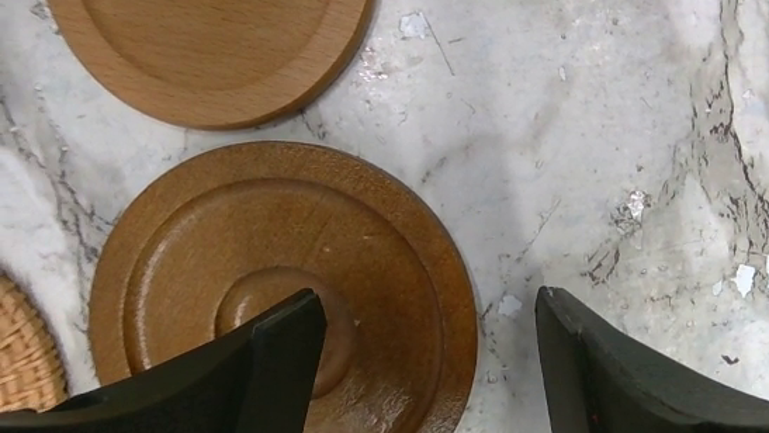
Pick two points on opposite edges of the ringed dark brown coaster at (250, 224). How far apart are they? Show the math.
Actual size ≈ 10.7 cm
Edges: (137, 198), (452, 431)
Size in the image = √((452 − 137)² + (431 − 198)²) = 392 px
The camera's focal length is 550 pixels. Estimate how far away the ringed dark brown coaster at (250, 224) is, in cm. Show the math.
Depth = focal length × actual size ÷ size in the image = 550 × 10.7 ÷ 392 = 15.0 cm
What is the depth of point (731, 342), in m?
0.160
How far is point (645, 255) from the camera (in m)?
0.157
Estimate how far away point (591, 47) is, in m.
0.149
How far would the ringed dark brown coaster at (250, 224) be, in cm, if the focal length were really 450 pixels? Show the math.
Depth = focal length × actual size ÷ size in the image = 450 × 10.7 ÷ 392 = 12.3 cm
